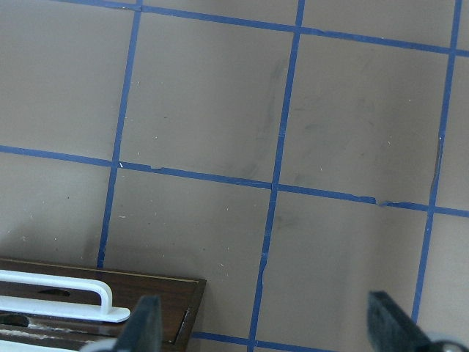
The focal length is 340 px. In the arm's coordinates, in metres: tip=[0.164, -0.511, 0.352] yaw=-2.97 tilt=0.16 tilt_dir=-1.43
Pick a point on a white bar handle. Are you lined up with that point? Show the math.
White bar handle: at (105, 313)
Going straight down, the gripper lands at: (245, 228)
Gap right in the image: about -0.149 m
Gap up in the image: about -0.068 m
Image right, in the arm's axes = (cos(yaw), sin(yaw)) = (cos(-2.97), sin(-2.97)) = (-0.985, -0.171)
Image up, in the arm's axes = (-sin(yaw), cos(yaw)) = (0.171, -0.985)
Move = gap right * image right + gap up * image up = -0.149 * (-0.985, -0.171) + (-0.068) * (0.171, -0.985) = (0.135, 0.092) m
New position = tip + move = (0.164, -0.511) + (0.135, 0.092) = (0.299, -0.419) m
Length of the move = sqrt(0.135^2 + 0.092^2) = 0.163 m
Lined up (within 0.02 m)? 0.163 >= 0.02, so no
